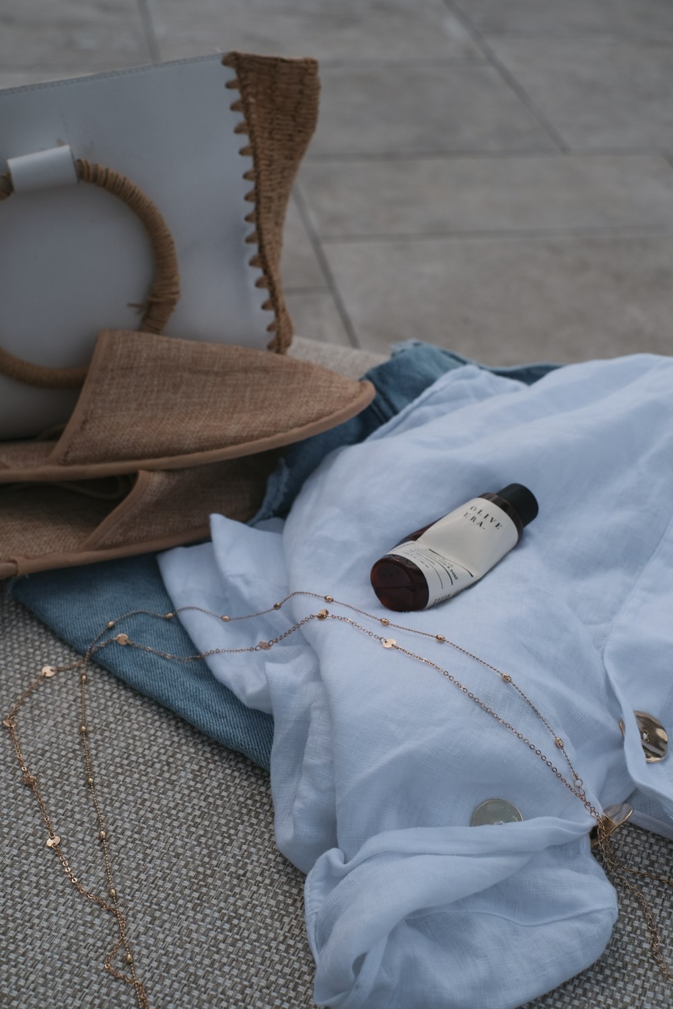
The estimated depth of the amber glass bottle from the camera is 34.8 inches.
Between the surface at <396, 623> and the surface at <59, 491>, the one more in the foreground is the surface at <396, 623>.
The estimated depth of the surface at <376, 466> from the camera is 37.3 inches.
The picture puts the surface at <492, 458> at a depth of 37.0 inches.
